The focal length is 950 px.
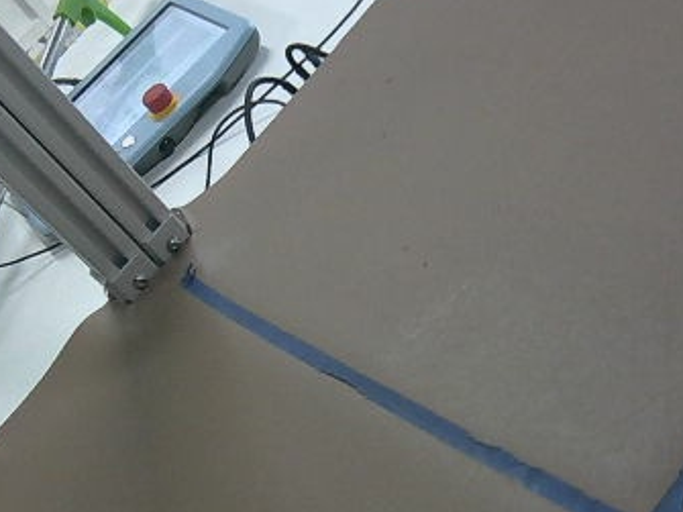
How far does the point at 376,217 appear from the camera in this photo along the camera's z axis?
0.556 meters

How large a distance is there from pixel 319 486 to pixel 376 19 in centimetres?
38.4

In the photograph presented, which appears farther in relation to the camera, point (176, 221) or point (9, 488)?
point (176, 221)

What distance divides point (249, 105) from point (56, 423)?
295 mm

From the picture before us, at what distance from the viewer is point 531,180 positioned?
511 mm

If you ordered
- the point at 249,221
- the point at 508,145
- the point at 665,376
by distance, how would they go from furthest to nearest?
1. the point at 249,221
2. the point at 508,145
3. the point at 665,376

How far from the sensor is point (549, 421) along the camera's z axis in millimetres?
406

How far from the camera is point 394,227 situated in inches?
21.34

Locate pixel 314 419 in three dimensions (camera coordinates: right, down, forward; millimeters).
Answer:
(-13, 82, 475)

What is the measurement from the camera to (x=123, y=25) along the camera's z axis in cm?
115.6

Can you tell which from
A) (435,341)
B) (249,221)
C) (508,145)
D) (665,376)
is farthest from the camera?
(249,221)

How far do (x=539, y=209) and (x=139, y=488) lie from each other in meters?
0.259

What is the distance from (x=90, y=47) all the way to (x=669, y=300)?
36.53 inches

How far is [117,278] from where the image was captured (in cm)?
60.6

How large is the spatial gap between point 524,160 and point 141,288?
0.861 feet

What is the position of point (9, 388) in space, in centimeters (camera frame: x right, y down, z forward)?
(-29.5, 11.7, 82.5)

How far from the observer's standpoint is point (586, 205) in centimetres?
47.9

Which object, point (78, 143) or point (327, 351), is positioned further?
point (78, 143)

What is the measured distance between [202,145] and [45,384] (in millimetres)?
370

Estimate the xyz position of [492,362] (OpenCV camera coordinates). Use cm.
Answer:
(7.0, 5.0, 44.3)

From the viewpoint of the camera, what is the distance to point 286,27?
996 mm

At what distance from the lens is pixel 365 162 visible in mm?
598

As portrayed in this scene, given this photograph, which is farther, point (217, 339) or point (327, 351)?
point (217, 339)
